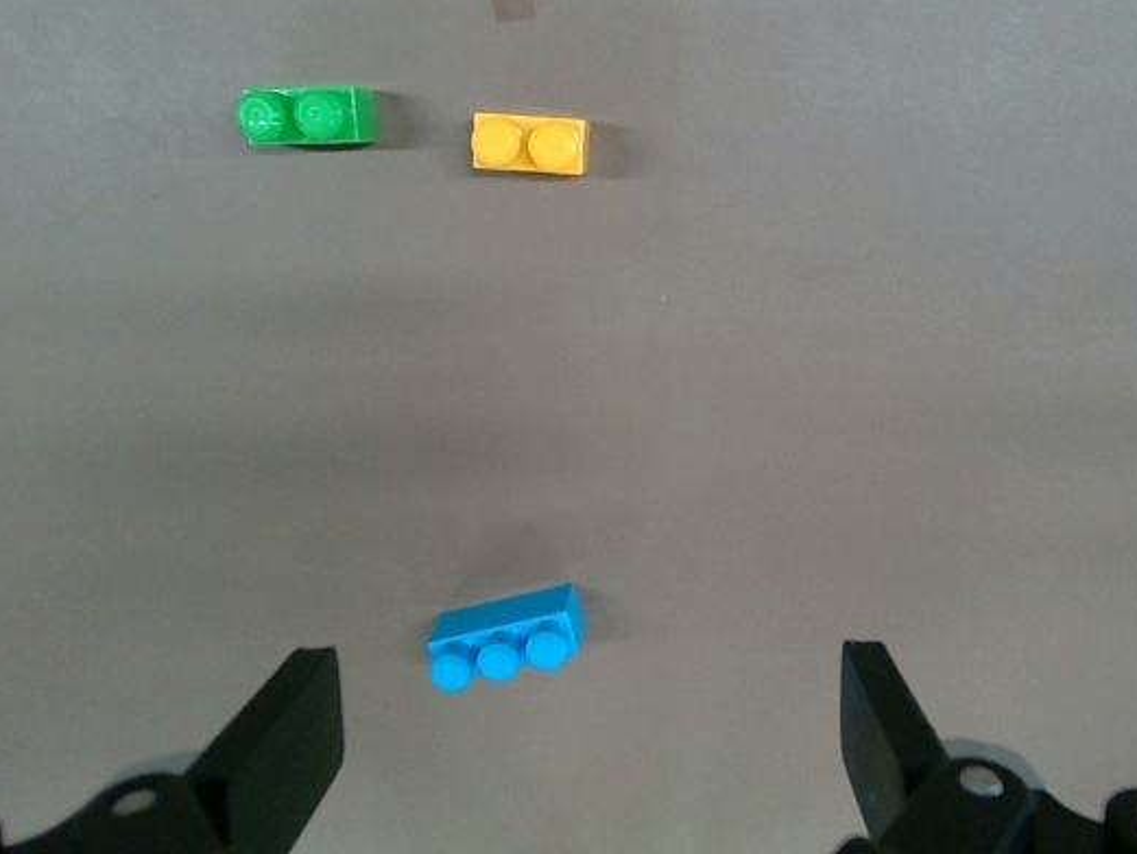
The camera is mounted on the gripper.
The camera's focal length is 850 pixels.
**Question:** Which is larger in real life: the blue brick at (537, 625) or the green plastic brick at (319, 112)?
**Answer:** blue brick

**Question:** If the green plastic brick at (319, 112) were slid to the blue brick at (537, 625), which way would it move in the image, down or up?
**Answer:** down

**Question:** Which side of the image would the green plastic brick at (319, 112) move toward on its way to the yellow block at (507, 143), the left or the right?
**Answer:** right

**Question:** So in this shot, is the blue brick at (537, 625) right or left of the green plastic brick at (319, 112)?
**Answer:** right

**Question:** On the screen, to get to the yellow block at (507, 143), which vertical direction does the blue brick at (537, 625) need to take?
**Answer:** up

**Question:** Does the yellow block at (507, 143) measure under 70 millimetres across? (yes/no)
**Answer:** yes

